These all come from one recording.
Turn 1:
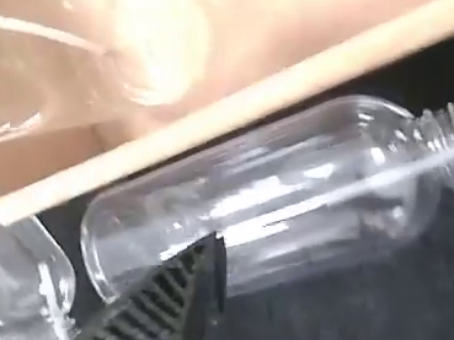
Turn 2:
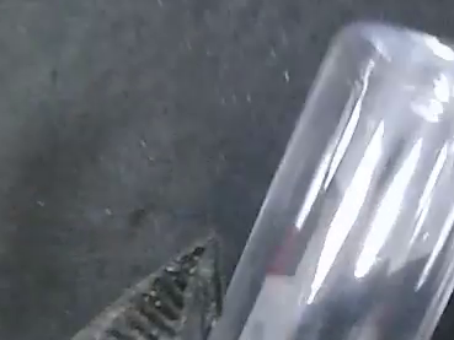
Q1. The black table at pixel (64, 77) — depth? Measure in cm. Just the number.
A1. 15

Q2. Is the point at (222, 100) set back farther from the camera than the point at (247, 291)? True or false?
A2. True.

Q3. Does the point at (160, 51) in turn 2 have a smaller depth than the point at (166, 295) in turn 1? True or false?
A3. False.

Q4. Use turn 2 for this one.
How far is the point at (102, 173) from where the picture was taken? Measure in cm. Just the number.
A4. 15

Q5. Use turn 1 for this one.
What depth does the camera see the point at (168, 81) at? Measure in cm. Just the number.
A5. 19

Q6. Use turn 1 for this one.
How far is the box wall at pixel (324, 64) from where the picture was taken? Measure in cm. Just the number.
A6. 12

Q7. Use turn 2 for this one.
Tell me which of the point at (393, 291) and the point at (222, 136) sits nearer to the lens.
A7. point at (393, 291)

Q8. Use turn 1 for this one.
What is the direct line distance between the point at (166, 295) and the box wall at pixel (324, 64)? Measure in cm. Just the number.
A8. 6

